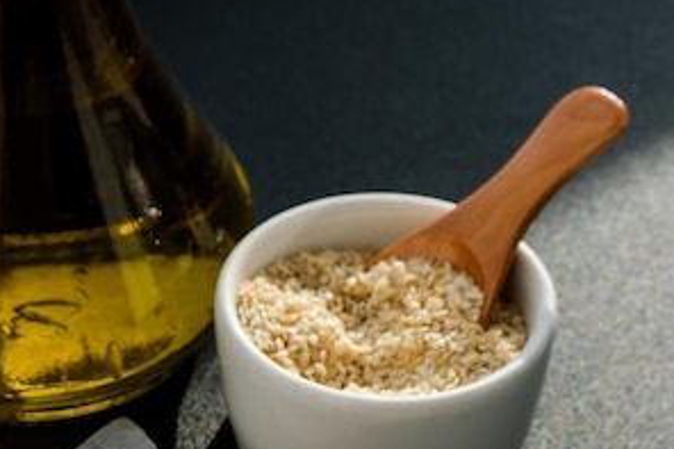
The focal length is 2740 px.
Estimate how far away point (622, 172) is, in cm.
79.1
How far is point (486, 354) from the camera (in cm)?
67.0
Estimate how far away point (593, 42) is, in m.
0.837
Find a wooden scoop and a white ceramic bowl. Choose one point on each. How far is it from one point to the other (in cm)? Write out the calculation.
Wooden scoop: pixel (518, 192), depth ≈ 68.2 cm
White ceramic bowl: pixel (370, 425), depth ≈ 65.5 cm
Difference in the image plane ≈ 7.1 cm
Depth difference = 68.2 - 65.5 = 2.7 cm
Total distance = √(difference in the image plane² + depth difference²) = √(7.1² + 2.7²) = 7.6 cm
